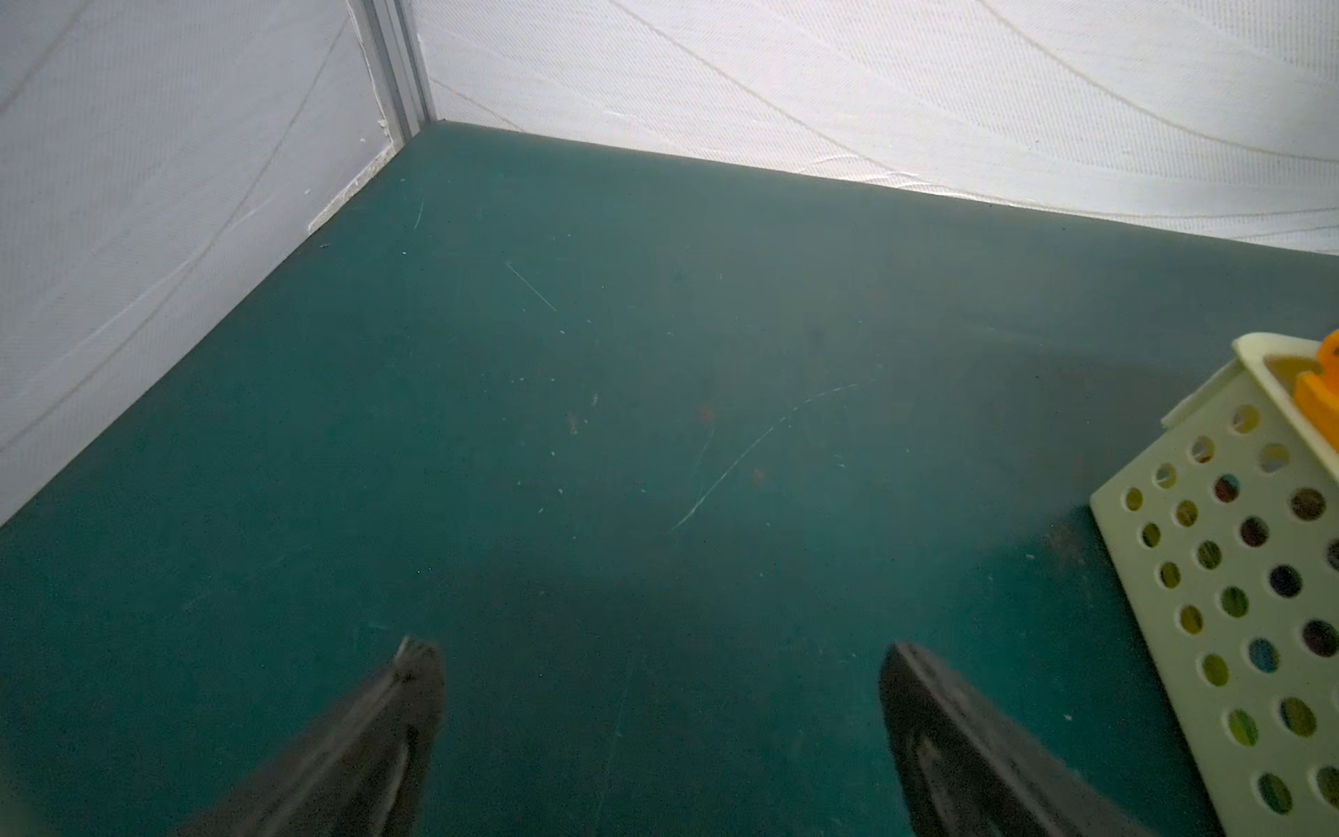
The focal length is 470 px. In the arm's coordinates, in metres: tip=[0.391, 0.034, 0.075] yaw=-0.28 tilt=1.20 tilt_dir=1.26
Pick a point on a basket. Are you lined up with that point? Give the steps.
Basket: pixel (1215, 515)
Going straight down, the gripper lands at: (645, 731)
Offset right in the picture ≈ 0.182 m
Offset up in the picture ≈ 0.050 m
Picture right, in the arm's axes = (cos(yaw), sin(yaw)) = (cos(-0.28), sin(-0.28)) = (0.961, -0.276)
Picture up, in the arm's axes = (-sin(yaw), cos(yaw)) = (0.276, 0.961)
Move = offset right × picture right + offset up × picture up = 0.182 × (0.961, -0.276) + 0.050 × (0.276, 0.961) = (0.189, -0.002) m
Target = tip + move = (0.391, 0.034) + (0.189, -0.002) = (0.580, 0.032) m
Length of the move = √(0.189² + (-0.002)²) = 0.189 m
Lined up (within 0.02 m)? 0.189 ≥ 0.02, so no
